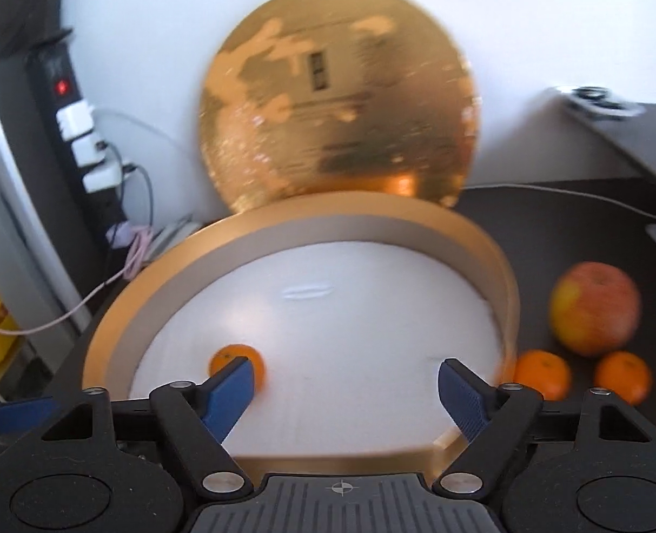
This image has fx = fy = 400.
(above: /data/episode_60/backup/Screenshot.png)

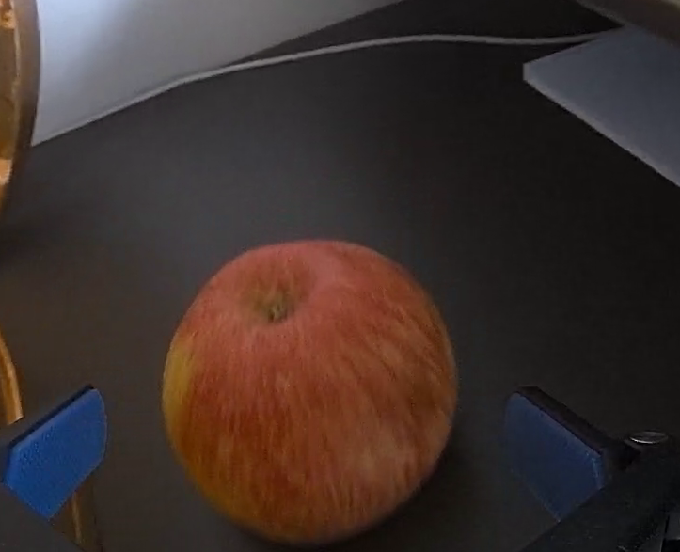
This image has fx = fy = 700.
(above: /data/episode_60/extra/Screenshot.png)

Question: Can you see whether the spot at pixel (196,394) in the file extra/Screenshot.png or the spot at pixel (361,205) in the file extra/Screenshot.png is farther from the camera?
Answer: The spot at pixel (361,205) in the file extra/Screenshot.png.

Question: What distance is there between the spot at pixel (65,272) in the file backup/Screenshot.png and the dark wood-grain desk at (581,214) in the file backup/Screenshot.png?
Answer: About 30.5 inches.

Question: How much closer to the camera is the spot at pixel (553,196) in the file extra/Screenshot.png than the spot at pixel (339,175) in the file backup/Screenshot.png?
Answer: 8.2 inches.

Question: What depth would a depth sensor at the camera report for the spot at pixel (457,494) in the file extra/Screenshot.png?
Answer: About 7.4 inches.

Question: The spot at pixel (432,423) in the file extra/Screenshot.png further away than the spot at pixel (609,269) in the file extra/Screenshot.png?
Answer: No.

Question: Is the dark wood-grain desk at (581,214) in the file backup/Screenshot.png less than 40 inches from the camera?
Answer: Yes.

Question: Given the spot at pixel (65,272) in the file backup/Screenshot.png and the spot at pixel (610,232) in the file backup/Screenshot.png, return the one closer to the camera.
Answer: The spot at pixel (610,232) in the file backup/Screenshot.png.

